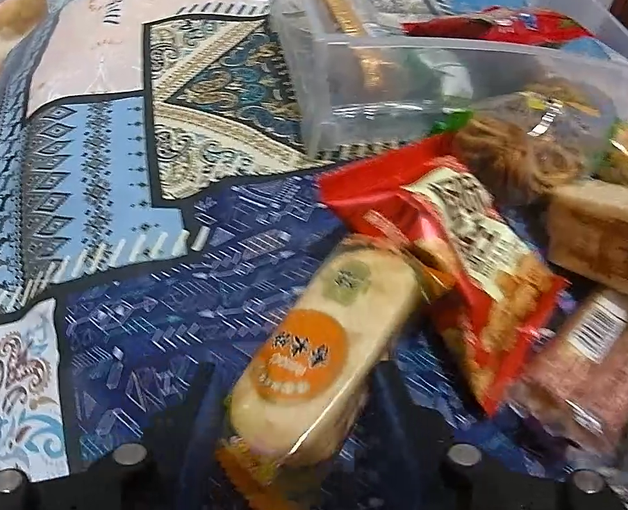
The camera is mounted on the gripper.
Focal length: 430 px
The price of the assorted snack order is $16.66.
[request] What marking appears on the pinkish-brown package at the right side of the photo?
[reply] A barcode on a white label appears on the package.
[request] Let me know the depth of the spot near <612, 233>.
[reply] about 14.6 cm
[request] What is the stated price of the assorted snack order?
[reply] The stated price of the assorted snack order is $16.66.
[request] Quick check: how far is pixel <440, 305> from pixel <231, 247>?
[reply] about 9.4 cm
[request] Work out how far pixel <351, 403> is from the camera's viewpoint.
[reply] about 10.0 cm
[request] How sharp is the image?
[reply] Somewhat soft and blurry.
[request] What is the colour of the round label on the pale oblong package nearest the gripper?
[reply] The round label is orange.
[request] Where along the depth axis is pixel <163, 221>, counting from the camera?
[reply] about 19.5 cm
